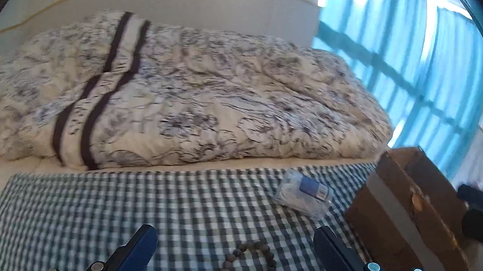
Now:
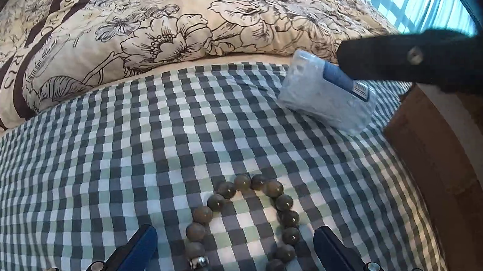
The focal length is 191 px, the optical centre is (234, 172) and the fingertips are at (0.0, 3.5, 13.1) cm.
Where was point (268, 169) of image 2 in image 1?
[263, 239]
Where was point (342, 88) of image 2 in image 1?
[310, 195]
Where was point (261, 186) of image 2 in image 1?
[259, 247]
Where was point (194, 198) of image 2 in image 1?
[225, 250]
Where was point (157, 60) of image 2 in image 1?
[202, 159]
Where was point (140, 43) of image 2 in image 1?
[192, 147]
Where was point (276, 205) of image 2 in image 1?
[265, 256]
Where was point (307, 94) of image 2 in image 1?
[290, 197]
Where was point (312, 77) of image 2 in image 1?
[293, 189]
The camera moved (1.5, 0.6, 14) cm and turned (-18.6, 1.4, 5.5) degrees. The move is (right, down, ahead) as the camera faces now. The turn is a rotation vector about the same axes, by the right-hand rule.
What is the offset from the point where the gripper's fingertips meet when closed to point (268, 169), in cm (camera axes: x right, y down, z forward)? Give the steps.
Match in image 1: (263, 239)
Lens distortion: small
Corrected for the turn = (263, 239) rotated by (18.6, -1.4, -5.5) degrees = (260, 172)
Shift in x = 260 - 268 = -8 px, too small to triangulate
Depth ≈ 13.9 cm
Right of the camera = (x - centre x) * depth / focal length = (268 - 234) * 13.9 / 191 = 2.5 cm
Down from the camera = (y - centre y) * depth / focal length = (169 - 172) * 13.9 / 191 = -0.2 cm
From the fingertips = (right, down, depth) - fingertips = (2.5, -0.2, 13.9) - (0.0, 3.5, 13.1) = (2.5, -3.7, 0.8) cm
Between the fingers? no
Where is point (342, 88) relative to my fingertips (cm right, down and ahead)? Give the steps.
Match in image 1: (310, 195)
Lens distortion: too large to triangulate
Depth ≈ 13.2 cm
Right of the camera ≈ 9.2 cm
Down from the camera ≈ -7.2 cm
From the fingertips = (right, down, depth) - fingertips = (9.2, -7.2, 13.2) - (0.0, 3.5, 13.1) = (9.2, -10.7, 0.1) cm
Between the fingers? no
